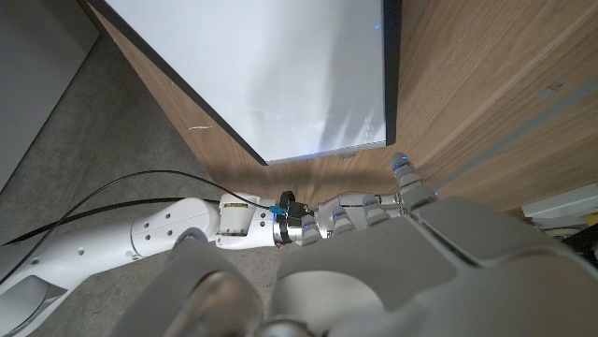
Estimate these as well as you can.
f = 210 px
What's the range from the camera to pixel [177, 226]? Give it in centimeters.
Roughly 34.4 cm

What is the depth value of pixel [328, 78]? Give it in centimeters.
Roughly 19.8 cm

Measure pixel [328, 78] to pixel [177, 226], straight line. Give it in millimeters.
Roughly 317 mm

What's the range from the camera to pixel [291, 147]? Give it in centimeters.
Roughly 30.5 cm

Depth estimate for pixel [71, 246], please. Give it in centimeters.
Roughly 31.8 cm

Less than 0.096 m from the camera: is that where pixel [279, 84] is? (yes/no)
No

